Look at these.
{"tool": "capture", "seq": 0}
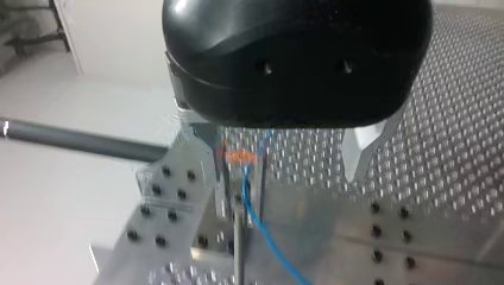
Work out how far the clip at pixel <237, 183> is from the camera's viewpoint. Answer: 0.417 metres
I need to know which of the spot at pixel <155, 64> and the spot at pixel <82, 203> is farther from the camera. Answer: the spot at pixel <155, 64>
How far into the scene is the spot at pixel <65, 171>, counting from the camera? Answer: 1.402 metres
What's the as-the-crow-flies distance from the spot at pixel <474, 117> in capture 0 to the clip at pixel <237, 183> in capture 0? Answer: 0.372 metres
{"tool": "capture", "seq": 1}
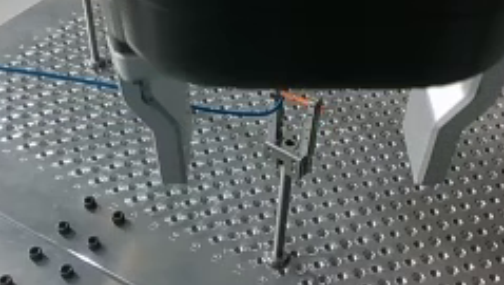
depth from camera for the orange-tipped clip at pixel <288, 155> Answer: 0.411 metres
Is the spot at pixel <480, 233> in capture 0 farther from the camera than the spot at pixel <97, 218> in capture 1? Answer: no
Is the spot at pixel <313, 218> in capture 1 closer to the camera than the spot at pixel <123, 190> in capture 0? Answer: yes
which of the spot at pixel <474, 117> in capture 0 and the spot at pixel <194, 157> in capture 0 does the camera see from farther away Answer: the spot at pixel <474, 117> in capture 0
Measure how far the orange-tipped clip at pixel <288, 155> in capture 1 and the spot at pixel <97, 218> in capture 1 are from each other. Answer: 0.192 metres
